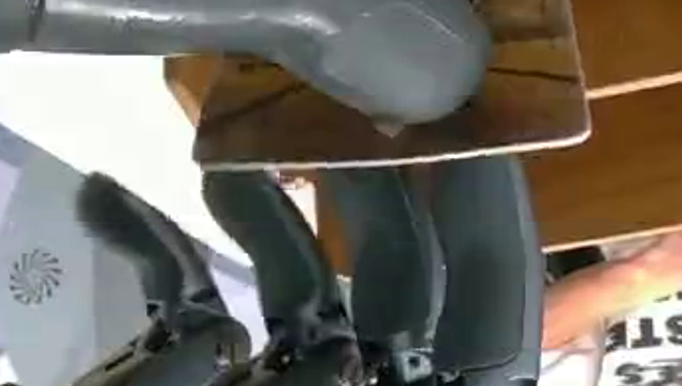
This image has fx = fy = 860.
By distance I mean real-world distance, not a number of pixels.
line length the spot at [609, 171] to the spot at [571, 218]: 1.3 cm
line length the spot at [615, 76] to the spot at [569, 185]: 3.5 cm
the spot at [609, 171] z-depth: 17.8 cm
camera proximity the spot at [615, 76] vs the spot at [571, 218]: The spot at [615, 76]
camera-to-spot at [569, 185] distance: 18.1 cm
